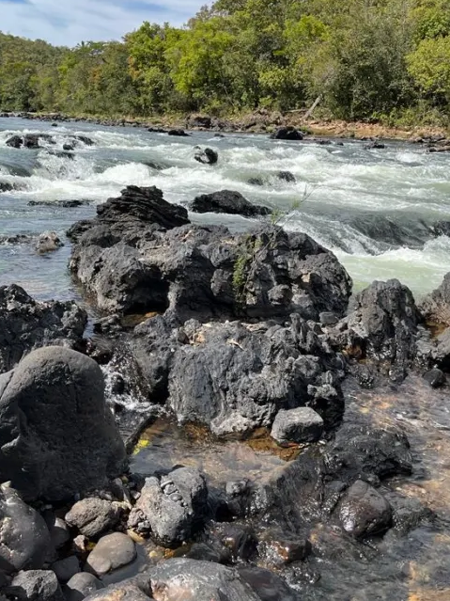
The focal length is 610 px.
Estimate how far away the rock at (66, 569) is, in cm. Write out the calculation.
Opposite edges: (55, 574), (80, 561)
Physical span ≈ 16.0 cm
Span in pixels = sqrt((80 - 55)^2 + (574 - 561)^2) = 28 px
Distance = focal length * physical span / span in pixels = 610 * 16.0 / 28 = 348.6 cm
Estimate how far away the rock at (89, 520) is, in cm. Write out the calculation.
Opposite edges: (64, 518), (119, 518)
Physical span ≈ 36.2 cm
Span in pixels = 119 - 64 = 55 px
Distance = focal length * physical span / span in pixels = 610 * 36.2 / 55 = 401.5 cm
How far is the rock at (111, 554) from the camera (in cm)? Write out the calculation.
Opposite edges: (86, 565), (135, 543)
Physical span ≈ 32.8 cm
Span in pixels = sqrt((135 - 86)^2 + (565 - 543)^2) = 54 px
Distance = focal length * physical span / span in pixels = 610 * 32.8 / 54 = 370.5 cm
